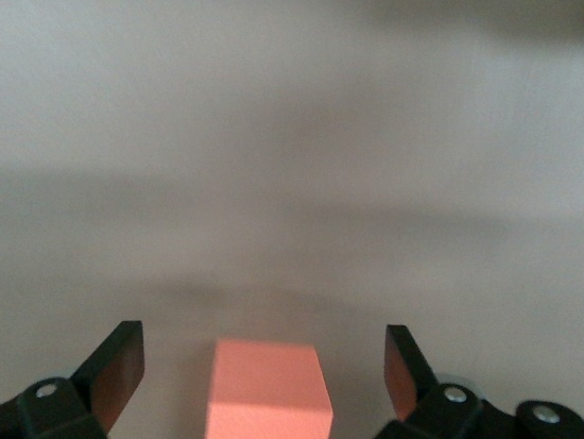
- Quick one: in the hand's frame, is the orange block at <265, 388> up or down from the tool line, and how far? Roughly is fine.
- down by 4 centimeters
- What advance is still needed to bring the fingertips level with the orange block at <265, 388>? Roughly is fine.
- around 3 centimeters
